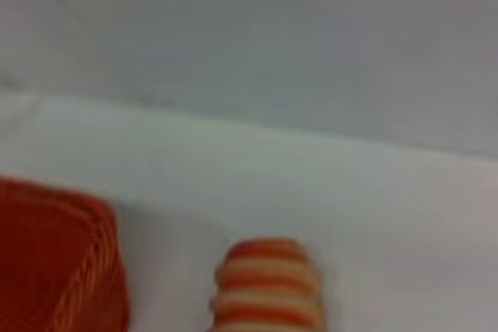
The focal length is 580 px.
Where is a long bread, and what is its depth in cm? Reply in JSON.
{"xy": [266, 291], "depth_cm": 32.0}
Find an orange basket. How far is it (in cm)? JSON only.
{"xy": [6, 258], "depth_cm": 43.3}
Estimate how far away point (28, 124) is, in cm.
57.6
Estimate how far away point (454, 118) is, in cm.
38.3
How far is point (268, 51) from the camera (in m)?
0.406
